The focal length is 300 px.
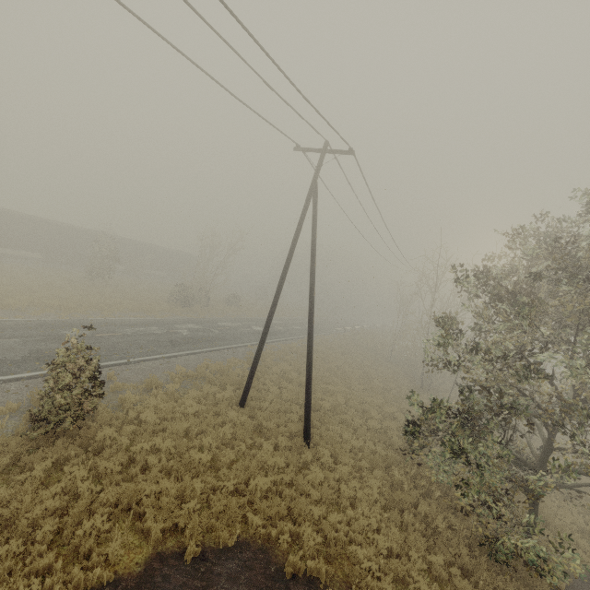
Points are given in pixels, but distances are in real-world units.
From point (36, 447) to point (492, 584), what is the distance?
12958 millimetres

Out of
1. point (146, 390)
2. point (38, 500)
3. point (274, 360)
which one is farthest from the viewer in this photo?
point (274, 360)

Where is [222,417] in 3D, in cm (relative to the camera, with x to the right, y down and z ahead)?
(-304, 513, 1239)

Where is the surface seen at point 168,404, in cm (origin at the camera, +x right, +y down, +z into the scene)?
(-505, 435, 1174)

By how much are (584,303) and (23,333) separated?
71.6 ft

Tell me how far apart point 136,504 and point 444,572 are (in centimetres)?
828

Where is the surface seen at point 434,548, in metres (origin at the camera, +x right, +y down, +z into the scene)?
(4.01, 7.30, 8.48)

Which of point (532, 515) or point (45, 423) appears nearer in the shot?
point (532, 515)

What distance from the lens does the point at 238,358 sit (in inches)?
809

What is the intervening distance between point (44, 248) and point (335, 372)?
34953 mm

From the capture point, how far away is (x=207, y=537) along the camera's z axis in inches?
286

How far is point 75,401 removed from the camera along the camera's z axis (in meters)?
8.71

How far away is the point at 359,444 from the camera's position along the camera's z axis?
41.8 feet

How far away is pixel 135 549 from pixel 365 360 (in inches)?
1005

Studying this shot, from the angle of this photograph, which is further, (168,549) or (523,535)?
(523,535)

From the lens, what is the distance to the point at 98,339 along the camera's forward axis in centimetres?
1650

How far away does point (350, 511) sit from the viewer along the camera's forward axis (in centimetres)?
899

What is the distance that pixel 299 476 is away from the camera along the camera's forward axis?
952cm

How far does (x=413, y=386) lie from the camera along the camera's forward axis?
971 inches

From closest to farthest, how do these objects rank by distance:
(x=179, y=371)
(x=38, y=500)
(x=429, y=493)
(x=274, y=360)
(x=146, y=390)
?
(x=38, y=500) → (x=429, y=493) → (x=146, y=390) → (x=179, y=371) → (x=274, y=360)

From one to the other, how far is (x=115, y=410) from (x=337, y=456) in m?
8.72

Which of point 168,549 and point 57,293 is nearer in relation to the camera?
point 168,549
